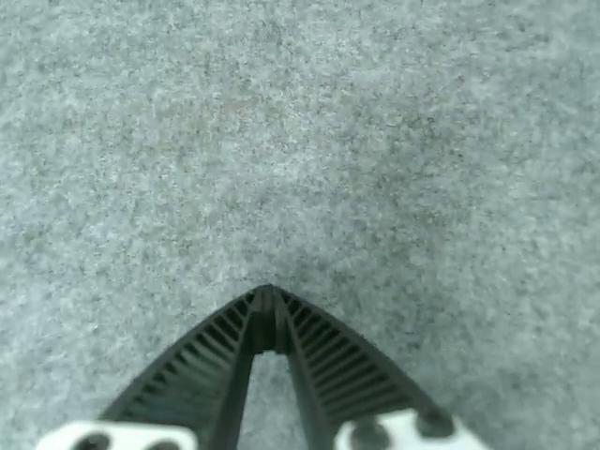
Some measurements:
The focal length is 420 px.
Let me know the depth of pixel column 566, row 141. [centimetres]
About 17.5 centimetres.

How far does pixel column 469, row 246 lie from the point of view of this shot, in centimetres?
Around 16.3 centimetres.

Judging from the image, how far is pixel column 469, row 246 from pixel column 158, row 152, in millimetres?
That's roughly 130 millimetres.

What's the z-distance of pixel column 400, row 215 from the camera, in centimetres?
The depth is 16.7 centimetres.

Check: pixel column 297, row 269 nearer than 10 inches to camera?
Yep.

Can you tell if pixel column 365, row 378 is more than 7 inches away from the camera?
Nope.

